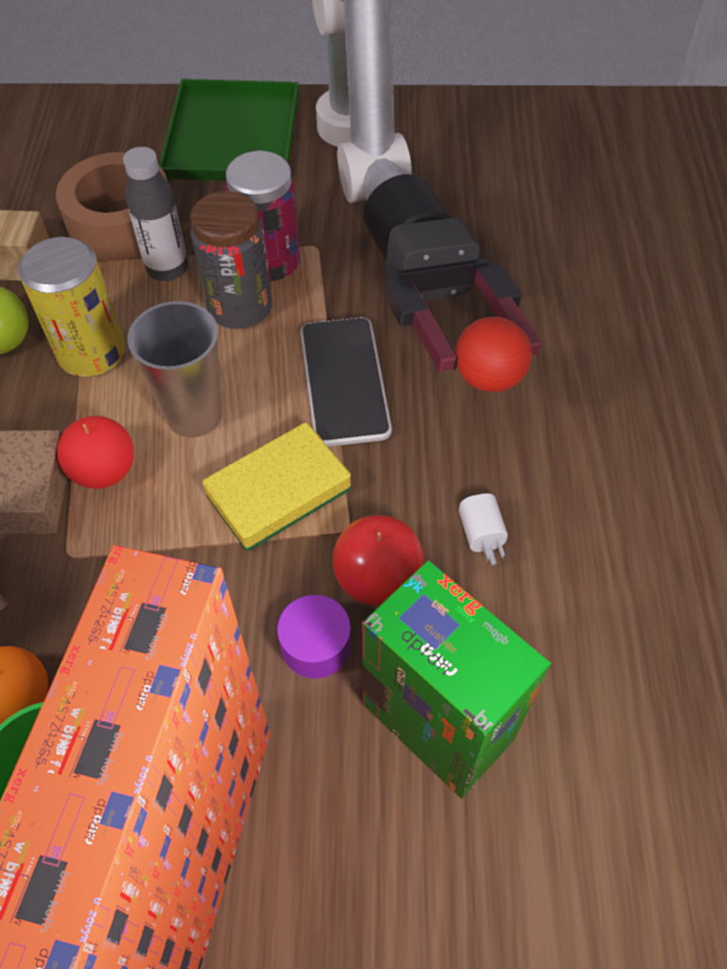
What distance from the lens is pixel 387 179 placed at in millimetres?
863

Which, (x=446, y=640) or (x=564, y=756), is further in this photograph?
(x=564, y=756)

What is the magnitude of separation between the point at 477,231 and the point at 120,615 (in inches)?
26.78

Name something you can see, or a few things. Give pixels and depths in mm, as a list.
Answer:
- jar (272, 205): 850 mm
- cylinder (314, 636): 692 mm

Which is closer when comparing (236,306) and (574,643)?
(574,643)

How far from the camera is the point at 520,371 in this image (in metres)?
0.735

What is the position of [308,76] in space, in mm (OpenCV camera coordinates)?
(-160, -1180, 2615)

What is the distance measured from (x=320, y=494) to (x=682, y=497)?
319 mm

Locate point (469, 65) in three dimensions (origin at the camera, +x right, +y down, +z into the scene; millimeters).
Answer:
(311, -1222, 2640)

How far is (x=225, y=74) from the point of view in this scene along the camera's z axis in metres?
2.621

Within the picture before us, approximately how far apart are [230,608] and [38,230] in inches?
23.77

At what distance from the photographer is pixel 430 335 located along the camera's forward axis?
76.1 centimetres

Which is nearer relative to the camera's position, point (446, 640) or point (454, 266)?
point (446, 640)

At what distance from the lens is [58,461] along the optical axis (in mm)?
786

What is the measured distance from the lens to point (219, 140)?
1055 millimetres

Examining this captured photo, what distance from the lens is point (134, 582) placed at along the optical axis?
0.447 m

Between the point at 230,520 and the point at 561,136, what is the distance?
2.087 ft

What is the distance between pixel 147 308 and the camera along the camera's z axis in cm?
91.5
